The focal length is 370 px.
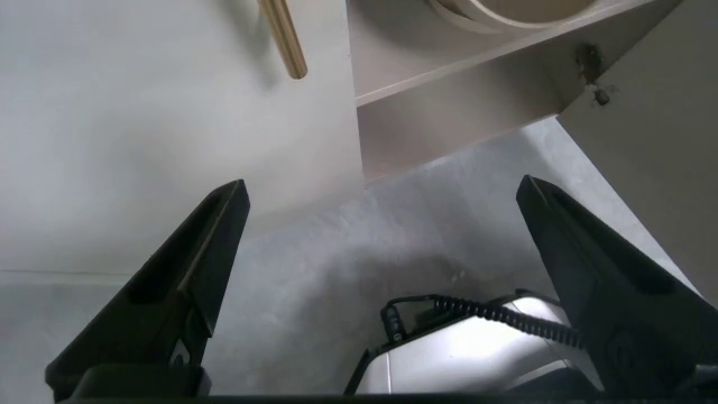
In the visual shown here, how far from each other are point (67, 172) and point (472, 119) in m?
0.573

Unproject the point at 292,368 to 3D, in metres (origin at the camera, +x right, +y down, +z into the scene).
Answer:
(-0.126, 0.310, 0.694)

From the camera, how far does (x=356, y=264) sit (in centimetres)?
73.1

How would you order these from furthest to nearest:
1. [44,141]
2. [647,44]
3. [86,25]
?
[647,44] > [44,141] > [86,25]

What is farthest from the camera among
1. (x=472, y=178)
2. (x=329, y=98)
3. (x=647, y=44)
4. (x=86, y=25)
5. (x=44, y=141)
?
(x=472, y=178)

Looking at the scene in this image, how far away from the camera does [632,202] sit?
58.8 centimetres

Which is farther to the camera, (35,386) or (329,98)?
(35,386)

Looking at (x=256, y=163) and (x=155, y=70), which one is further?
(x=256, y=163)

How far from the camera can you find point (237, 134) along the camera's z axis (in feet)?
0.903

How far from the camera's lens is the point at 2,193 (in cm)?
23.4

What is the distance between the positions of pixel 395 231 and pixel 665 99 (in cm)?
46.2

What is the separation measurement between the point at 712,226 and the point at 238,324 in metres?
0.774

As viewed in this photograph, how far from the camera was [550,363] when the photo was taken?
488mm

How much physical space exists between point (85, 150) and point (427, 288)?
0.615m

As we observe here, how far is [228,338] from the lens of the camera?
70.7 centimetres

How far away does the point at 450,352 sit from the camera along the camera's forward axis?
49.2 centimetres

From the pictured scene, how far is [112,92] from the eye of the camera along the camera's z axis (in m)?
0.182

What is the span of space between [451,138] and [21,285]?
2.064 feet

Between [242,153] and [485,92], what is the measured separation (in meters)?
0.489

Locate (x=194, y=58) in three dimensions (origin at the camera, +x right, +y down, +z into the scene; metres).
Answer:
(-0.082, -0.074, 0.182)

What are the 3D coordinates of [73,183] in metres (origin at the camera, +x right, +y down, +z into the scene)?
(-0.199, -0.016, 0.253)

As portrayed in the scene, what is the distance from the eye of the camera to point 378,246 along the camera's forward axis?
0.736 meters

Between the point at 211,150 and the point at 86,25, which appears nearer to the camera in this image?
the point at 86,25
